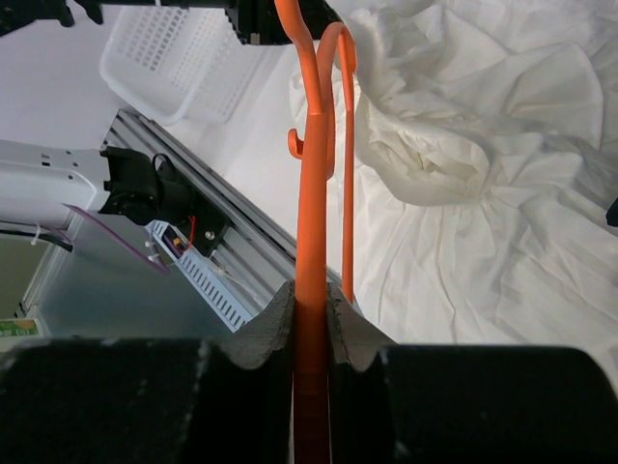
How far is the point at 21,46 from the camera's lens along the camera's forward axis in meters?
0.632

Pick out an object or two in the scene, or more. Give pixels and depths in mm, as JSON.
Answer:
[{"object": "skirt", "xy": [484, 164], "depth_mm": 346}]

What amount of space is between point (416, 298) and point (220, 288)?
302 mm

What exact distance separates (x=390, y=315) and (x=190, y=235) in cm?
35.2

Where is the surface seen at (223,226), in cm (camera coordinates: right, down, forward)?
(-13.4, -1.1, 56.3)

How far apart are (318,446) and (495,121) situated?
355 mm

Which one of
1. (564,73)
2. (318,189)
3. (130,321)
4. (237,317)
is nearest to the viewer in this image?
(318,189)

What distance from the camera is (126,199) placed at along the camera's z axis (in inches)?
19.93

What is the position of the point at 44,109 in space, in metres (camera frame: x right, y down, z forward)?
(-0.510, -0.236, 0.709)

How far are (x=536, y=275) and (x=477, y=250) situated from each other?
58 millimetres

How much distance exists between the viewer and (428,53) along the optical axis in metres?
0.389

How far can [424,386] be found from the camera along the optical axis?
3.9 centimetres

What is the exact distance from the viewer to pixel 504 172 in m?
0.355

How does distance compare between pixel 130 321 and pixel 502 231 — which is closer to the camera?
pixel 502 231

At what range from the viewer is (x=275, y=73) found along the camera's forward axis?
1.694 ft

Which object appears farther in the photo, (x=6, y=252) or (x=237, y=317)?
(x=6, y=252)

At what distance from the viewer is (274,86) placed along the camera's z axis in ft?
1.696

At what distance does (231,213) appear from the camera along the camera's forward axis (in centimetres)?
56.0
